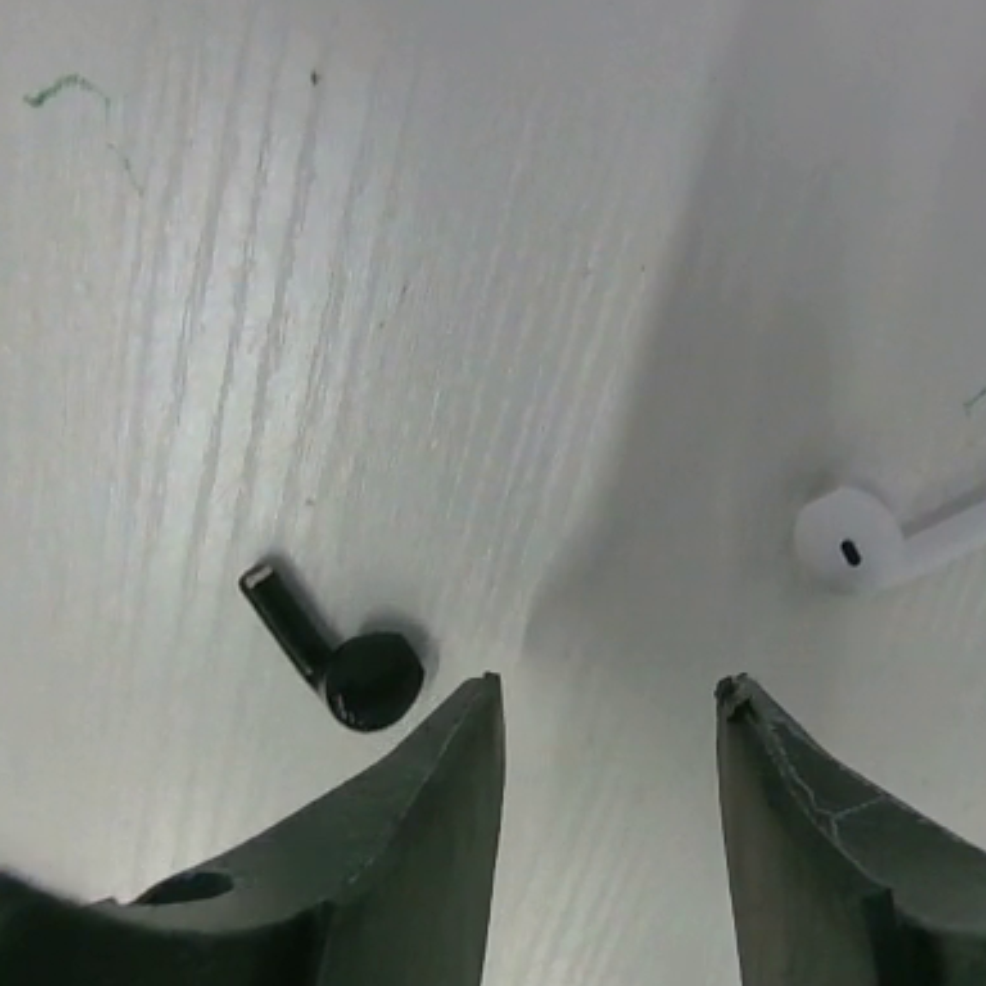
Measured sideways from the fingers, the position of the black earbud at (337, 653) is 4.4 cm left.
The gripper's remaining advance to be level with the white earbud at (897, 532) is 1.7 cm.
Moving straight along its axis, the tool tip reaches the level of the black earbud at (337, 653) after 1.1 cm.
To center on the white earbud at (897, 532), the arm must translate right.
